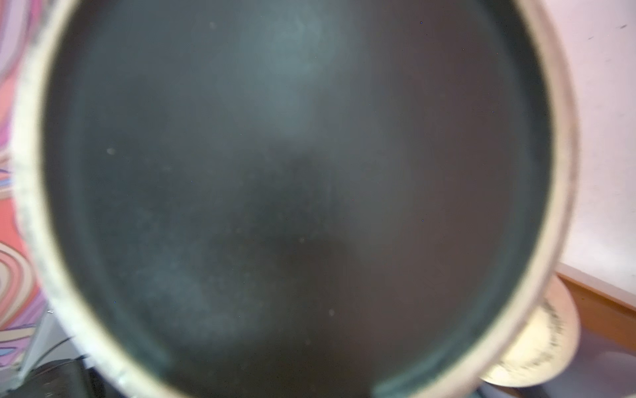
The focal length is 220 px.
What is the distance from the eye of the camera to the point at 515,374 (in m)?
0.152

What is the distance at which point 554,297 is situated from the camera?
0.490 ft

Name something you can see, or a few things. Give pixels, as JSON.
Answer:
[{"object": "mug", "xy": [292, 188]}]

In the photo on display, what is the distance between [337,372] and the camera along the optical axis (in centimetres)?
6.4

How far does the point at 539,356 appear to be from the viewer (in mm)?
148

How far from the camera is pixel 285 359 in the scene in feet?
0.253

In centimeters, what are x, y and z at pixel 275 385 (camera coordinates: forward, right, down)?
(7.6, -1.1, 6.0)

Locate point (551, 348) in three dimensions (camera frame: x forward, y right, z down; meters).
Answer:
(0.146, 0.161, 0.092)

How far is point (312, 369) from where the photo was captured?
0.075 metres

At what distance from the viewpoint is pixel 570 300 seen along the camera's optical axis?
0.151m

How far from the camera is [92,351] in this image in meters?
0.092
